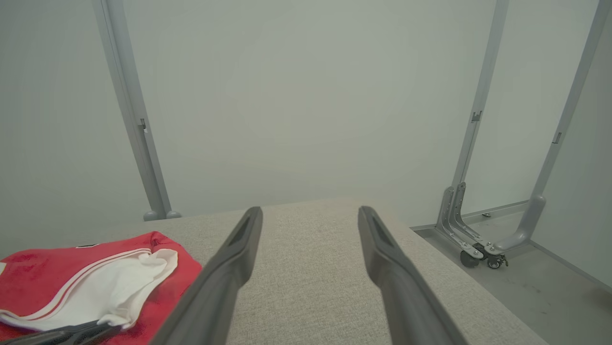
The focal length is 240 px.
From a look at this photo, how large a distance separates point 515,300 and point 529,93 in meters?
0.642

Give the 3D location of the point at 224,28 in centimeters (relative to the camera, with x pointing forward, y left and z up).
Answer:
(54.6, 19.1, 38.2)

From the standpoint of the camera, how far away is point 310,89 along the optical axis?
0.639 metres

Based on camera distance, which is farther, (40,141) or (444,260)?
(40,141)

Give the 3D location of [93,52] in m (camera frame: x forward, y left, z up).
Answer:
(0.512, 0.479, 0.314)

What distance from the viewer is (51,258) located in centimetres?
26.1

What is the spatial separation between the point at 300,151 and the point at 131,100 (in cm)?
44.4

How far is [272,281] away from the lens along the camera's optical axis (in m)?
0.267

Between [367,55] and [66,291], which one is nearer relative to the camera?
[66,291]

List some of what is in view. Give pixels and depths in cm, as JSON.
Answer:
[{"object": "floor", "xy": [540, 282], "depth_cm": 73.3}, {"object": "garment", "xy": [91, 278], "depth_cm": 22.9}, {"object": "pale wall", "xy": [306, 96], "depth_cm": 64.3}]

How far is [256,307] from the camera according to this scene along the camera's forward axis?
9.21 inches

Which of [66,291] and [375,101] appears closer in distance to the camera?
[66,291]

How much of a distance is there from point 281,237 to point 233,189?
40.1 cm

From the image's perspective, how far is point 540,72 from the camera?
26.89 inches

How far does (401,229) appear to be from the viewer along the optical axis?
0.380 metres

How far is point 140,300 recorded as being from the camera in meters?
0.201

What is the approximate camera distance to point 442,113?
2.465 ft

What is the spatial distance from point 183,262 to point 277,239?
12.8cm
